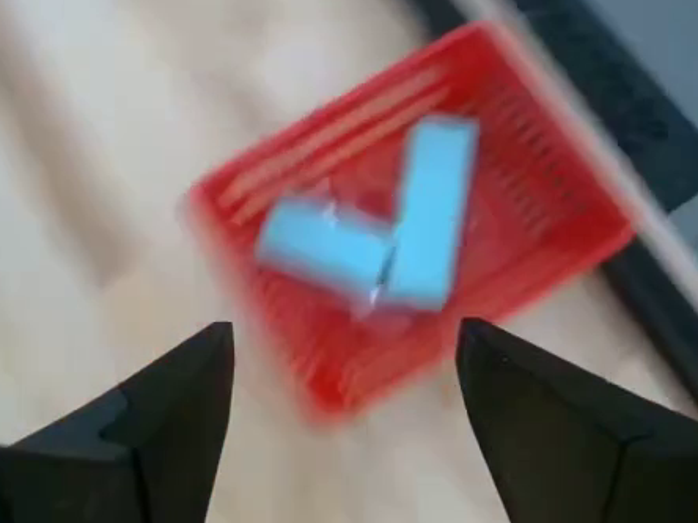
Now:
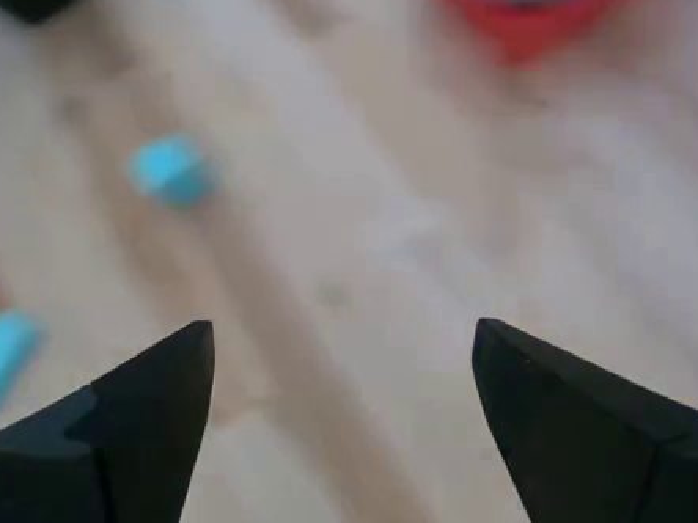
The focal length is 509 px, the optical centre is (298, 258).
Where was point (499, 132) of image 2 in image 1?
[327, 440]
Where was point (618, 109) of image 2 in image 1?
[454, 433]
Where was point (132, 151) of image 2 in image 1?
out of view
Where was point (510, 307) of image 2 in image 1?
out of view
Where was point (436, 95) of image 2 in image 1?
[263, 375]
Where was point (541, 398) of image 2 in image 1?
on the gripper
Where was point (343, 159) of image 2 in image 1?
hidden
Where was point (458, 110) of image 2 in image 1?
[285, 402]
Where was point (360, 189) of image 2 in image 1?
hidden
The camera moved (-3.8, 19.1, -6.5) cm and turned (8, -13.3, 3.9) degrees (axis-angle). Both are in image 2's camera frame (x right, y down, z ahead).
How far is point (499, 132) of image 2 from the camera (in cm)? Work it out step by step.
Match in image 1: (327, 440)
Lens distortion: small
Corrected for the turn = (327, 440) rotated by (-8, 13.3, -3.9) degrees = (472, 529)
Shift in y = 529 - 132 = 397 px
Pixels from centre = 529 - 258 = 271 px
Depth = (focal length · move down - pixels from centre · move ahead) / shift = (509 · 19.1 - 271 · (-6.5)) / 397 = (9721.9 - (-1761.5)) / 397 = 11483.4 / 397 = 28.9 cm
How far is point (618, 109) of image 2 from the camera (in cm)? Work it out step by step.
Match in image 1: (454, 433)
Lens distortion: small
Corrected for the turn = (454, 433) rotated by (-8, 13.3, -3.9) degrees = (629, 526)
Shift in y = 526 - 109 = 417 px
Pixels from centre = 526 - 258 = 268 px
Depth = (focal length · move down - pixels from centre · move ahead) / shift = (509 · 19.1 - 268 · (-6.5)) / 417 = (9721.9 - (-1742)) / 417 = 11463.9 / 417 = 27.5 cm
